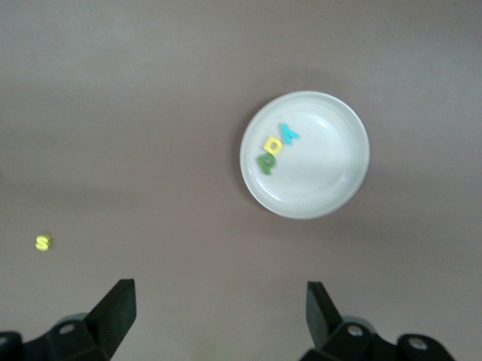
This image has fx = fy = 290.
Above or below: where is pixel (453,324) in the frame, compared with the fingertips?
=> Below
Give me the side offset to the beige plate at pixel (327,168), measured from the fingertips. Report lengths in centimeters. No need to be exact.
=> Right by 15 centimeters
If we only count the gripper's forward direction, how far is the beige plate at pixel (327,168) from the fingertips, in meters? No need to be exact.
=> 0.31 meters
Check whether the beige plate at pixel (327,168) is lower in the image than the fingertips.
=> No
